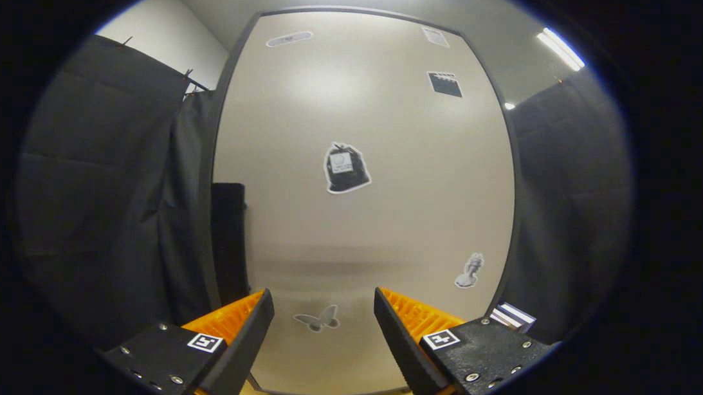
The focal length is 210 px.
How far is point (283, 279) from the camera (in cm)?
19.6
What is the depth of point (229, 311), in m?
0.103
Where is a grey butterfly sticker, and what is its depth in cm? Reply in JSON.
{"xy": [465, 282], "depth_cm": 19.4}
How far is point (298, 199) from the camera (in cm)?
19.3
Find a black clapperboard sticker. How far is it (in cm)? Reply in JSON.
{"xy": [442, 79], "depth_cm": 18.7}
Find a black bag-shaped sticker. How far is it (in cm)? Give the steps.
Pixel: (348, 177)
Edge pixels: (325, 169), (364, 164)
Apparent size = sqrt((364 - 325)**2 + (169 - 164)**2) = 39 px
Real size ~ 3.7 cm
Distance = focal length * real size / apparent size = 210 * 3.7 / 39 = 19.9 cm
